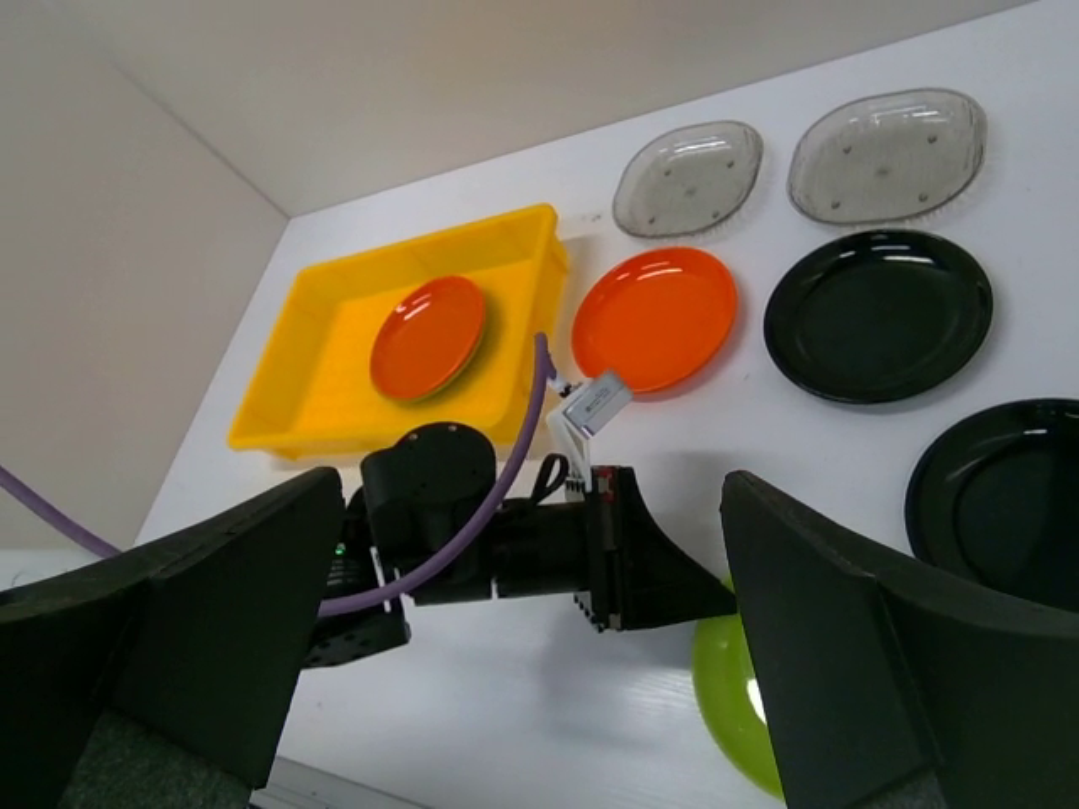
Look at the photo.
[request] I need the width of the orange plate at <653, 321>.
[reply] 14.8cm
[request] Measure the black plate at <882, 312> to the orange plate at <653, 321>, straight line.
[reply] 18.3cm
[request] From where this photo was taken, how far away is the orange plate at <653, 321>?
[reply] 58.1cm
